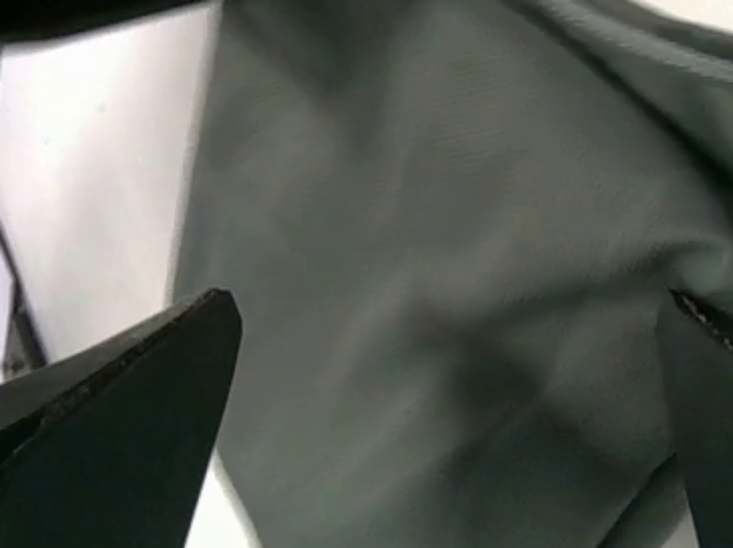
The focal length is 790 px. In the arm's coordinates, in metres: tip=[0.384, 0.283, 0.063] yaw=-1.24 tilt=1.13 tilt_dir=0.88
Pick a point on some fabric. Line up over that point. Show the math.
Fabric: pixel (450, 213)
Spot straight below the gripper: (547, 299)
Error right in the image ≈ -0.033 m
Error up in the image ≈ 0.018 m
Image right, in the arm's axes = (cos(yaw), sin(yaw)) = (cos(-1.24), sin(-1.24)) = (0.325, -0.946)
Image up, in the arm's axes = (-sin(yaw), cos(yaw)) = (0.946, 0.325)
Move = error right × image right + error up × image up = -0.033 × (0.325, -0.946) + 0.018 × (0.946, 0.325) = (0.006, 0.037) m
Target = tip + move = (0.384, 0.283) + (0.006, 0.037) = (0.390, 0.320) m
Distance to move = √(0.006² + 0.037²) = 0.037 m
Already lined up (within 0.02 m)? 0.037 ≥ 0.02, so no
